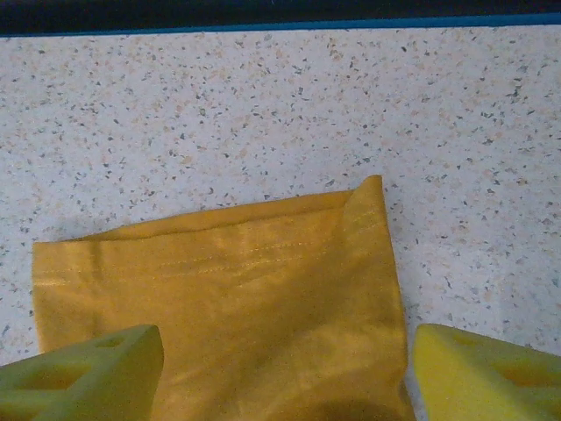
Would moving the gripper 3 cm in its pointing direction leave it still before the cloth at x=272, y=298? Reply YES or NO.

YES

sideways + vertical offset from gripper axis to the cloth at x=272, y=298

left: 0.6 cm, down: 3.5 cm

